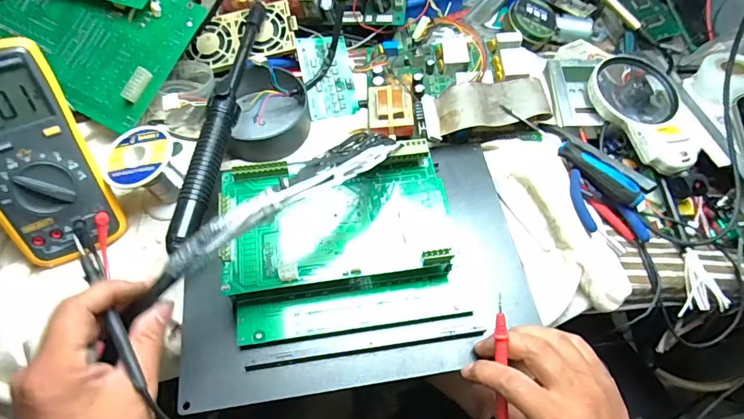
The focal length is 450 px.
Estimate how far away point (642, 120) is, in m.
0.457
